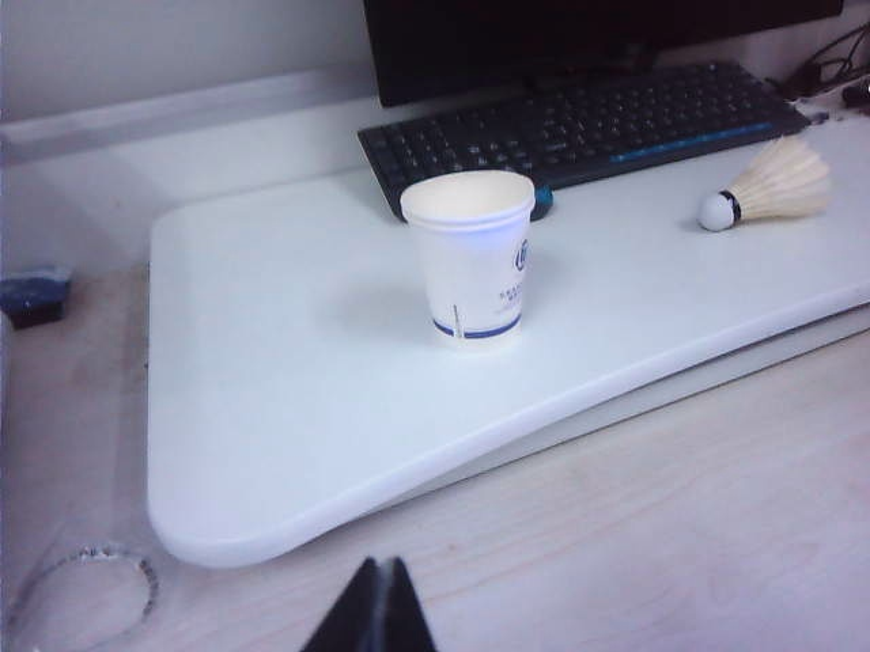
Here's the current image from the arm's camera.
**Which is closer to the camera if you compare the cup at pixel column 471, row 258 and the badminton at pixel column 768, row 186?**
cup

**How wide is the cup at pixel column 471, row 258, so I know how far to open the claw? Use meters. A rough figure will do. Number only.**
0.06

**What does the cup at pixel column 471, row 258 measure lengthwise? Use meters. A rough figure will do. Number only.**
0.10

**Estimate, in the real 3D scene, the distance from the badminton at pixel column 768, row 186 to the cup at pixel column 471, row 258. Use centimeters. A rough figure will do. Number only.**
27

